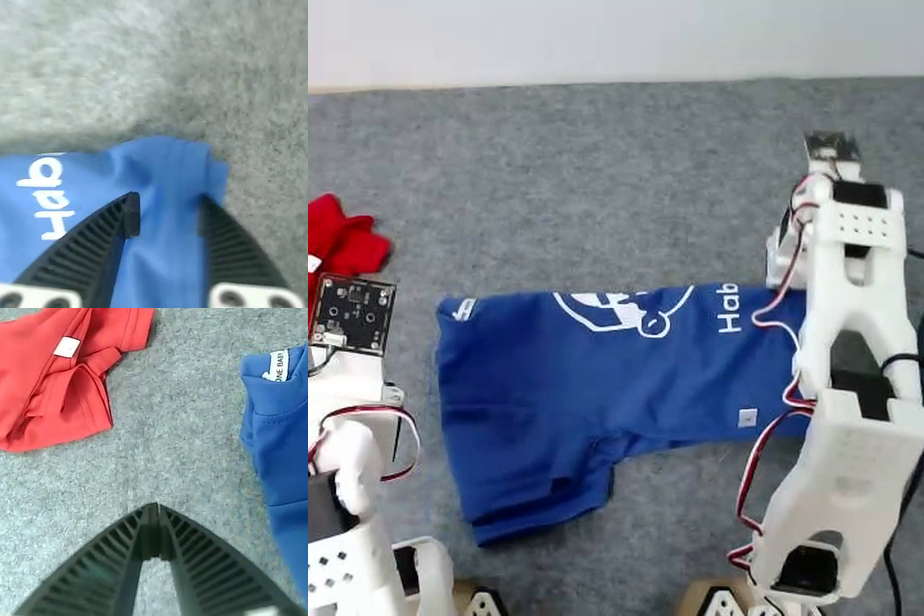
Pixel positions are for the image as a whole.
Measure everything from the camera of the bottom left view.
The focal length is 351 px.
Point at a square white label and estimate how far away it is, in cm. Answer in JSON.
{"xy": [65, 346], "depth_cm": 24.6}
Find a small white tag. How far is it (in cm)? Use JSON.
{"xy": [278, 364], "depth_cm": 19.7}
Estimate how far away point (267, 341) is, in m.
0.251
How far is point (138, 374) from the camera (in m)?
0.272
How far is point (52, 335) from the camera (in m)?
0.248
